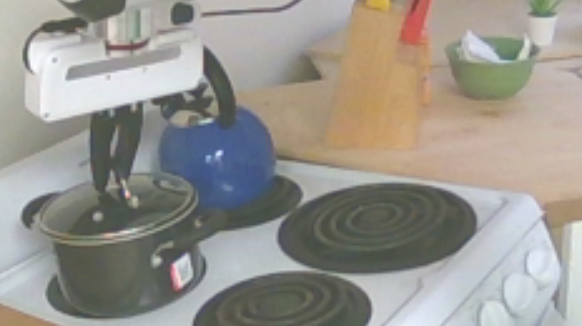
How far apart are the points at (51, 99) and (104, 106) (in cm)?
6.3
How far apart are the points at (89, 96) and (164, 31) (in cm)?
10.0
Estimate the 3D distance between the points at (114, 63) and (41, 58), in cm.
8.3
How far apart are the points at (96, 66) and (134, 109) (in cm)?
7.4
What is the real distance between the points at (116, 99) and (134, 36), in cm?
7.7
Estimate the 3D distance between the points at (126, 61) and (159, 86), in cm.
5.1
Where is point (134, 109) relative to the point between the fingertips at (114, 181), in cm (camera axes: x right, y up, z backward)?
2.6, 7.6, 3.4
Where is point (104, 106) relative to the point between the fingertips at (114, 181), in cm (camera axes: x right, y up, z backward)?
0.0, 7.6, 6.8
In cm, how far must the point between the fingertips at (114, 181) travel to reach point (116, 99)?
10.5
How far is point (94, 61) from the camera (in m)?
0.997
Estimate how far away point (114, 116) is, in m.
1.044
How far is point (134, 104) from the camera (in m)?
1.055
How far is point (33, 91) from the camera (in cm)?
96.9
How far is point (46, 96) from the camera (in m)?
0.973
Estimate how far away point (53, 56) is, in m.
0.962
